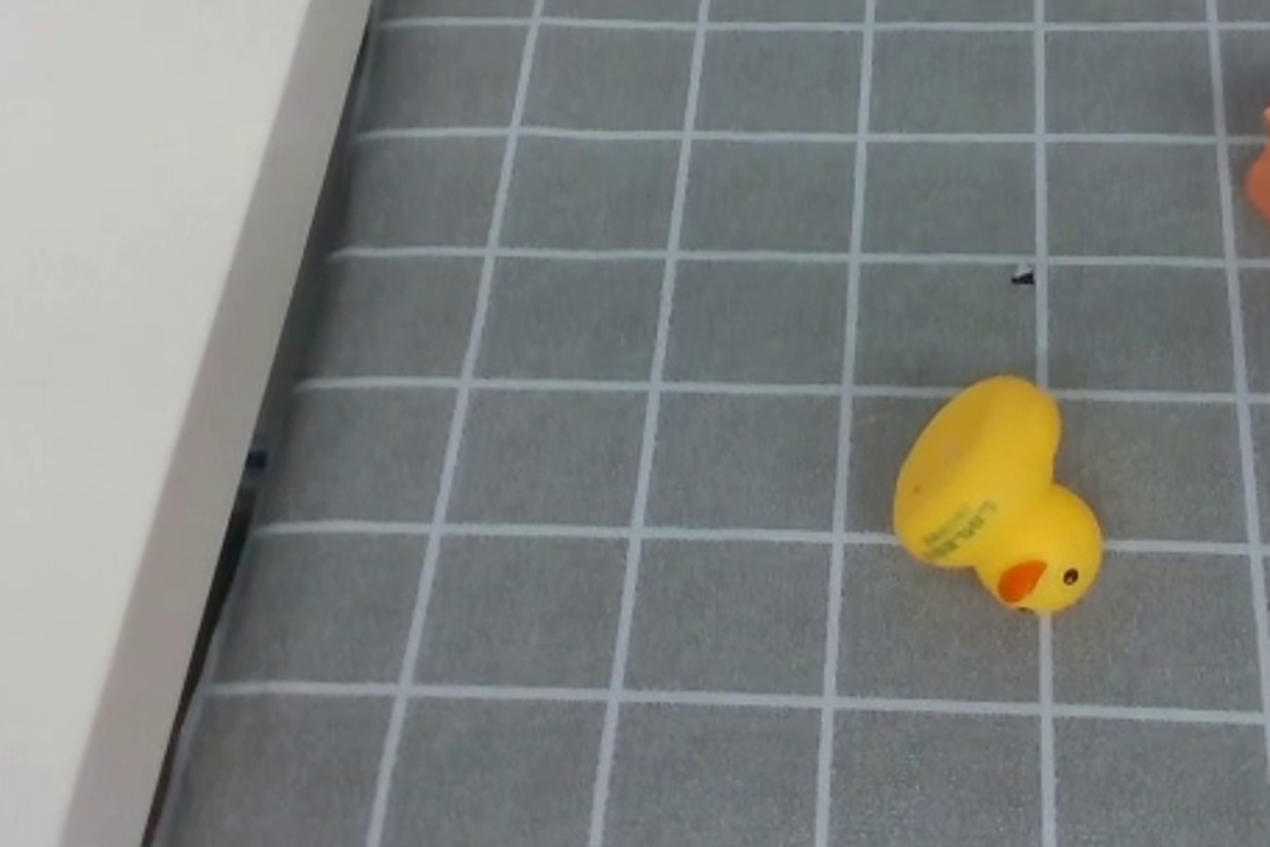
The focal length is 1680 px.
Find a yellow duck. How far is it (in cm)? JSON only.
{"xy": [981, 505], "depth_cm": 36.7}
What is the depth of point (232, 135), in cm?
44.7
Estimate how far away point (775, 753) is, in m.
0.381
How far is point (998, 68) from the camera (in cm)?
48.5
